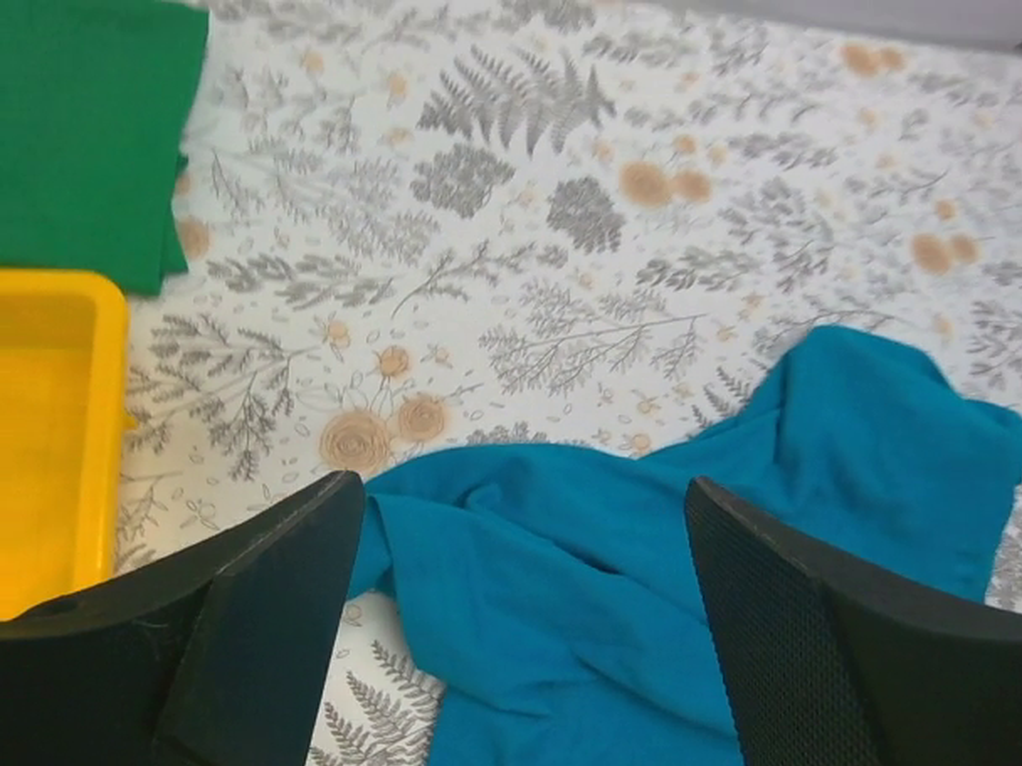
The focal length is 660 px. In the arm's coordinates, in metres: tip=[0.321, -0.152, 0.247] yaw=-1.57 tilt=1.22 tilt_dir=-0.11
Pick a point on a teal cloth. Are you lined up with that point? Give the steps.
Teal cloth: pixel (535, 570)
Going straight down, the gripper lands at: (411, 566)
Gap right in the image: about 0.064 m
Gap up in the image: about 0.000 m
Image right, in the arm's axes = (cos(yaw), sin(yaw)) = (cos(-1.57), sin(-1.57)) = (0.001, -1.000)
Image up, in the arm's axes = (-sin(yaw), cos(yaw)) = (1.000, 0.001)
Move = gap right * image right + gap up * image up = 0.064 * (0.001, -1.000) + 0.000 * (1.000, 0.001) = (0.000, -0.064) m
Goal = tip + move = (0.321, -0.152) + (0.000, -0.064) = (0.321, -0.216) m
Length of the move = sqrt(0.000^2 + (-0.064)^2) = 0.064 m
Lined up (within 0.02 m)? 0.064 >= 0.02, so no
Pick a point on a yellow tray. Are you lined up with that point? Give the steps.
Yellow tray: pixel (61, 318)
Going straight down, the gripper lands at: (411, 566)
Gap right in the image: about -0.178 m
Gap up in the image: about 0.113 m
Image right, in the arm's axes = (cos(yaw), sin(yaw)) = (cos(-1.57), sin(-1.57)) = (0.001, -1.000)
Image up, in the arm's axes = (-sin(yaw), cos(yaw)) = (1.000, 0.001)
Move = gap right * image right + gap up * image up = -0.178 * (0.001, -1.000) + 0.113 * (1.000, 0.001) = (0.113, 0.178) m
Goal = tip + move = (0.321, -0.152) + (0.113, 0.178) = (0.434, 0.026) m
Length of the move = sqrt(0.113^2 + 0.178^2) = 0.211 m
Lined up (within 0.02 m)? 0.211 >= 0.02, so no
